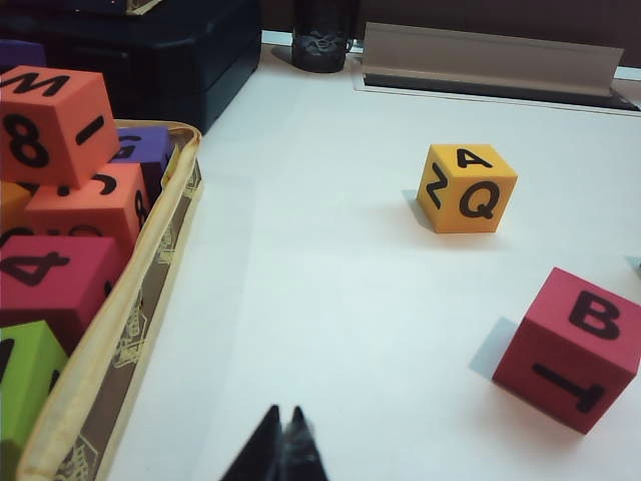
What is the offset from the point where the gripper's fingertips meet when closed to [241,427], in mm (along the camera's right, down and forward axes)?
(-32, 49, 120)

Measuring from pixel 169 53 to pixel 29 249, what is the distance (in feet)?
0.73

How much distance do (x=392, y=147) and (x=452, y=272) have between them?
0.607 ft

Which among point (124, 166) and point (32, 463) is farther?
point (124, 166)

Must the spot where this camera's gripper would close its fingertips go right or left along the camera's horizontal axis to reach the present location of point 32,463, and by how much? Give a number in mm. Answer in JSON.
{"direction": "left", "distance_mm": 84}

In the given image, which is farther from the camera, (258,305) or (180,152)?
(180,152)

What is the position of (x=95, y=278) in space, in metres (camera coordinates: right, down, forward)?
(-0.108, 0.017, 0.212)

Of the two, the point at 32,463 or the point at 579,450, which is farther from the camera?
the point at 579,450

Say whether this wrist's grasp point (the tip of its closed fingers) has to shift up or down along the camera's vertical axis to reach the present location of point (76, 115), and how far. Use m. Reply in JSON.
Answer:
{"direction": "up", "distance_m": 0.107}

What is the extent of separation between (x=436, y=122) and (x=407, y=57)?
0.607ft

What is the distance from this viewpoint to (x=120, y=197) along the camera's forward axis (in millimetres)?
258

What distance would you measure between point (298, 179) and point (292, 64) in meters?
0.30

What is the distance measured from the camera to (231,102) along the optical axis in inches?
20.13

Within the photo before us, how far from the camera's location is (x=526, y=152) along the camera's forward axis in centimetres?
47.7

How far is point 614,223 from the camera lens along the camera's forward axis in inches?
15.15

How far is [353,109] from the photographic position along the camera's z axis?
0.53m

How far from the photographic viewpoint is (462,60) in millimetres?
653

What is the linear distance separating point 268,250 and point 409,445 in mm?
159

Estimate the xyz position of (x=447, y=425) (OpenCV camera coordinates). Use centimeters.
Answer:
(5.8, 9.1, 22.5)

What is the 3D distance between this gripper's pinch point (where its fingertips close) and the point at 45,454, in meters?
0.10

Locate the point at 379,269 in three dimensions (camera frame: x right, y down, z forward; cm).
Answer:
(3.4, 1.9, 31.2)

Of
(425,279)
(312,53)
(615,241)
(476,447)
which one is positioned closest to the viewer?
(476,447)

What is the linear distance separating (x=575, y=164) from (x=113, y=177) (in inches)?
16.82

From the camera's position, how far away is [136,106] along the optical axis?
394 mm

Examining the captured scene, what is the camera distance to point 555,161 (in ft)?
1.53

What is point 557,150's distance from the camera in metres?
0.49

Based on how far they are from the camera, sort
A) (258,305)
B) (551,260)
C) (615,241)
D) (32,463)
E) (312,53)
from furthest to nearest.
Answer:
(312,53) > (615,241) > (551,260) > (258,305) > (32,463)
